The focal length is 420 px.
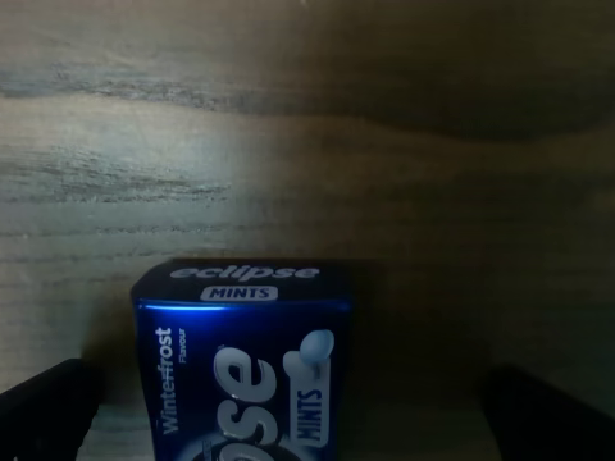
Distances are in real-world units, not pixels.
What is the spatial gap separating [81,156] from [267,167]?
0.039 m

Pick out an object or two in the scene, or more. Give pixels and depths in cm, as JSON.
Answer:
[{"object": "blue mint box", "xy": [246, 365], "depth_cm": 7.4}]

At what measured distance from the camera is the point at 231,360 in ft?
0.242

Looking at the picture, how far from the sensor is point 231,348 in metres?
0.073

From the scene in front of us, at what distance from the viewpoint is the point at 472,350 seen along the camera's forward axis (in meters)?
0.102

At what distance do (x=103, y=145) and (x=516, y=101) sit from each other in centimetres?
8.8

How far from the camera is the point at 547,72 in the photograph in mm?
90

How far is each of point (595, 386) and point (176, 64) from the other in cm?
12.5

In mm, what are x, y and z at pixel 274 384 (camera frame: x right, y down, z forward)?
(-6, 28, 75)

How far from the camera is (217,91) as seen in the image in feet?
0.283

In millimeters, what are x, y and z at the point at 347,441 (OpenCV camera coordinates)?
(10, 54, 106)

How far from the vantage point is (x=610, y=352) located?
105 millimetres

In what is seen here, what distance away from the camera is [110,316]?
0.312ft

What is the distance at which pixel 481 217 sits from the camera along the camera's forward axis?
96 mm
